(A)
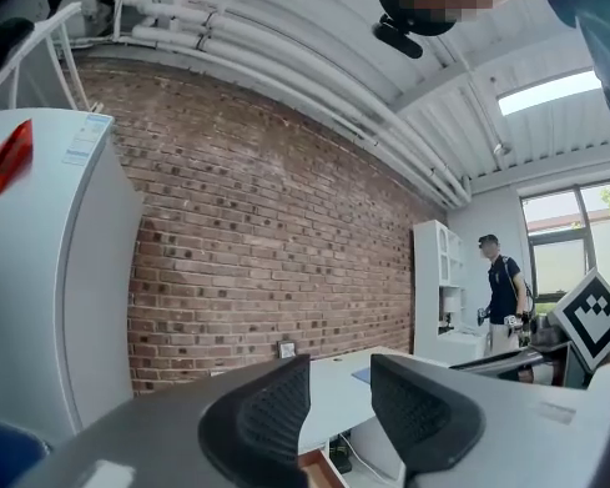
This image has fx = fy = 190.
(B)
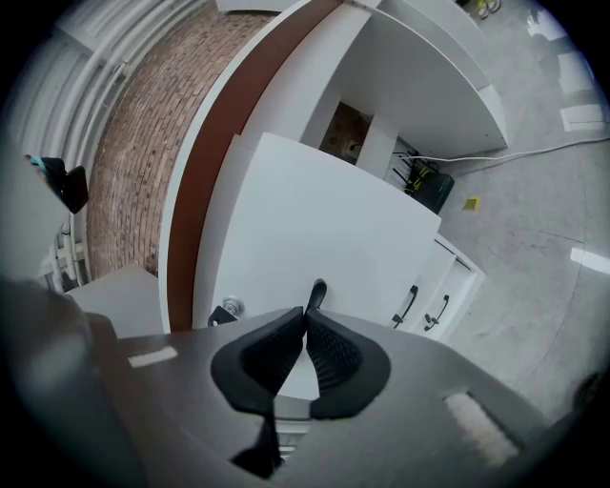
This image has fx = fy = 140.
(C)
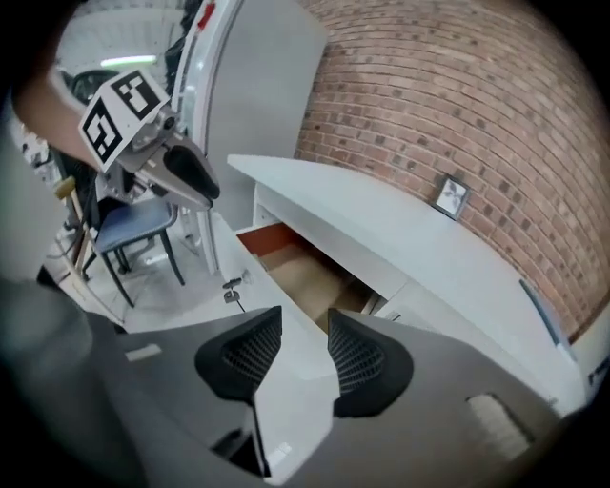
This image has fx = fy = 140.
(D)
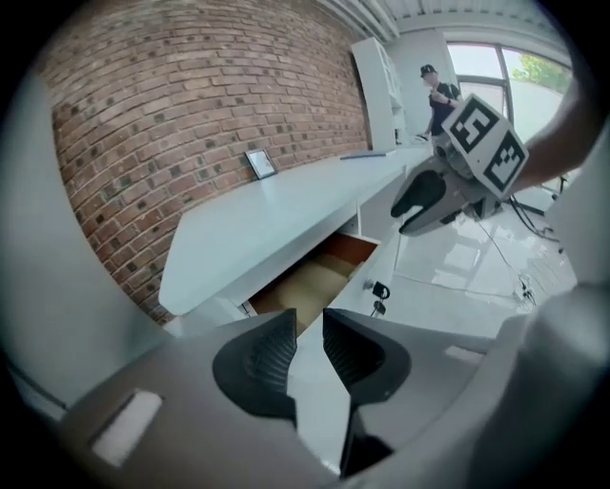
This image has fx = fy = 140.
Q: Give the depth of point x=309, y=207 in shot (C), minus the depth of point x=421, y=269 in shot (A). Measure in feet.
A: -4.7 feet
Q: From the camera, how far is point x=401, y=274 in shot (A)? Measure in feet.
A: 5.3 feet
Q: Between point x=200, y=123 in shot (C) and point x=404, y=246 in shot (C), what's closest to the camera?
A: point x=404, y=246 in shot (C)
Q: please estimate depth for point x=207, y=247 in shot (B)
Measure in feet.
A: 0.6 feet
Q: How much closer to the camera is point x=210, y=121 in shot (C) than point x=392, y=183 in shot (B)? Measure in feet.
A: 1.0 feet
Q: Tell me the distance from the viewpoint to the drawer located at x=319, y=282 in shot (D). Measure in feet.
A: 1.2 feet
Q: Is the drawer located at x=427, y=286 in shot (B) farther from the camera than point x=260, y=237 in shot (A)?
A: nope
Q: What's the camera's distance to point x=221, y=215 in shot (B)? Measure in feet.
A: 0.5 feet
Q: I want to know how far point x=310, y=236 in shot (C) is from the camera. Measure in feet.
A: 0.7 feet
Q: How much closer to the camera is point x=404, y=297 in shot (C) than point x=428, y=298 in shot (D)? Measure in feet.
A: 1.7 feet
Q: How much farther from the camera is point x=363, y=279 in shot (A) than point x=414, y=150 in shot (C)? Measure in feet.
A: 3.0 feet
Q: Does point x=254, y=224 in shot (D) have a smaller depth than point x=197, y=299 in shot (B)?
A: yep
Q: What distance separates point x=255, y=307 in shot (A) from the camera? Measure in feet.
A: 3.2 feet
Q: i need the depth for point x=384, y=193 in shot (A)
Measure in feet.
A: 5.6 feet
